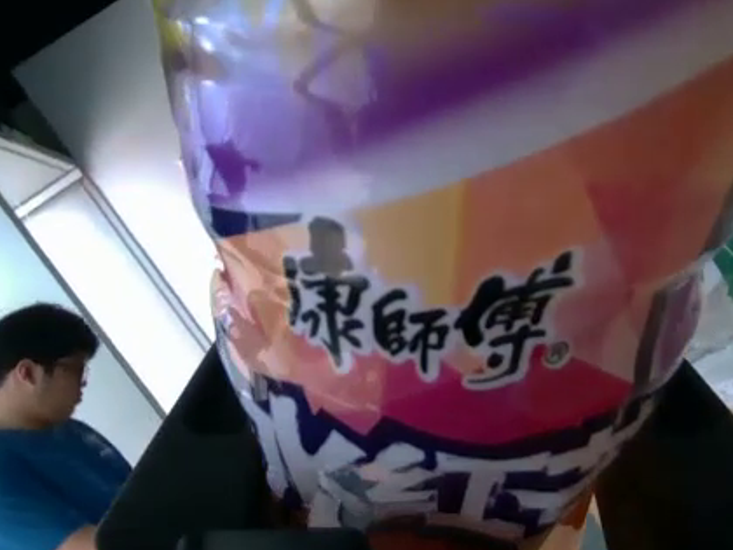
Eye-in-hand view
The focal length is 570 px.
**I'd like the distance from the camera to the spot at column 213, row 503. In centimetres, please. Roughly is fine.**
7 cm

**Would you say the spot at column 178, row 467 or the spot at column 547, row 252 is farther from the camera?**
the spot at column 178, row 467

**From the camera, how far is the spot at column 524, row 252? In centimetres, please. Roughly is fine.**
5 cm

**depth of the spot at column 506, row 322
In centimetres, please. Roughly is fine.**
6 cm

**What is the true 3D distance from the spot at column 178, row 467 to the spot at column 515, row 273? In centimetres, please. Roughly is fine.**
5 cm

